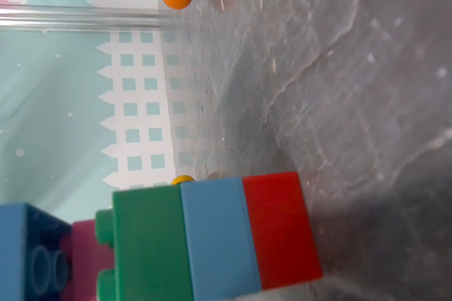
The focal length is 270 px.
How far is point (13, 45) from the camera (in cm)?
59.1
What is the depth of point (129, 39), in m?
0.652
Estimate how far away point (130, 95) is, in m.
0.620
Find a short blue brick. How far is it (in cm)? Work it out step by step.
Position in the image: (218, 231)
Edges: (187, 244), (251, 233)
Size in the image = sqrt((251 - 187)^2 + (244 - 233)^2) = 65 px
Actual size: about 1.8 cm
Depth = focal length * actual size / size in the image = 270 * 1.8 / 65 = 7.5 cm
